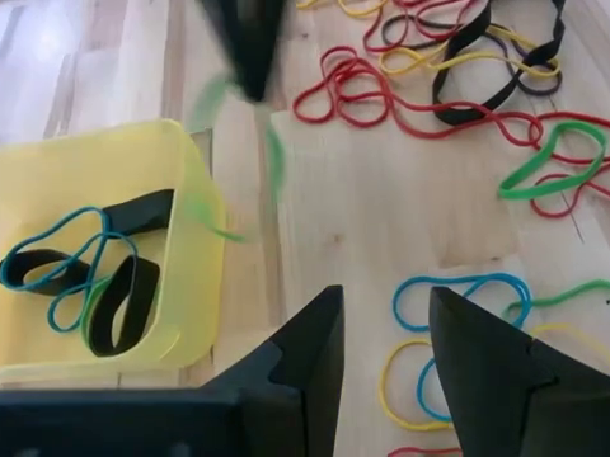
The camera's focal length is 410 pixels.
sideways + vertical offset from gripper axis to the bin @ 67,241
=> left 200 millimetres and down 44 millimetres
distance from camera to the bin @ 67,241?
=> roughly 274 millimetres
